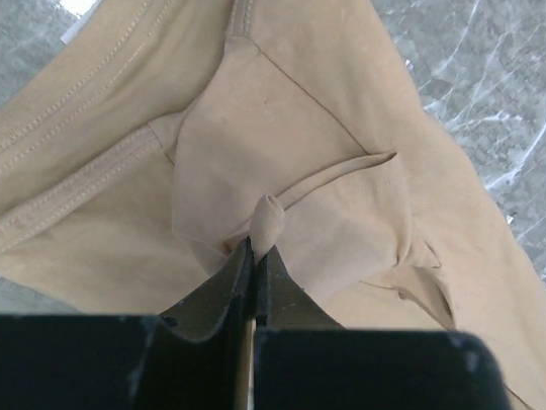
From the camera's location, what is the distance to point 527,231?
35.2cm

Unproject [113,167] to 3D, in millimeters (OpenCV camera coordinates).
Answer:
(-73, -17, 180)

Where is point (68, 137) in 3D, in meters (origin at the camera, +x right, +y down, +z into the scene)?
(-0.098, -0.033, 0.190)

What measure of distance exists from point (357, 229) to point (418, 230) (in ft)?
0.215

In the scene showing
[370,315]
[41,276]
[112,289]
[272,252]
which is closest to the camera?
[272,252]

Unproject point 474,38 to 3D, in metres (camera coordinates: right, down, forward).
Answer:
(0.138, -0.113, 0.266)

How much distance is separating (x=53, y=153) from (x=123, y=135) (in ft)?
0.110

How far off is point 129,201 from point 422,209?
7.51 inches

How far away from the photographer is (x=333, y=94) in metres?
0.228

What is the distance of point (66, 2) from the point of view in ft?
0.571

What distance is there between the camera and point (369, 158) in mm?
244

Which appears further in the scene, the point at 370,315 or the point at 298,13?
the point at 370,315

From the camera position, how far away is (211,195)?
8.50 inches

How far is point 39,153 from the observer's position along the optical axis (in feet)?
0.611

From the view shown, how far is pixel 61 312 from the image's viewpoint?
215 mm

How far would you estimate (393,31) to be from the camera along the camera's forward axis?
241 millimetres

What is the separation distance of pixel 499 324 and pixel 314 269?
24.2cm

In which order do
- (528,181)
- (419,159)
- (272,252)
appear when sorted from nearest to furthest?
(272,252), (419,159), (528,181)

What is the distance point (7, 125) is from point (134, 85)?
0.195 ft

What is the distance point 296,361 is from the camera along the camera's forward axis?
1.22 inches

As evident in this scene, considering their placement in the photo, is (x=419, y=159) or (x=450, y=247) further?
(x=450, y=247)

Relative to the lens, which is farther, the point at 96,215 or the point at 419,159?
the point at 419,159

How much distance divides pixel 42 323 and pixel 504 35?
330 millimetres
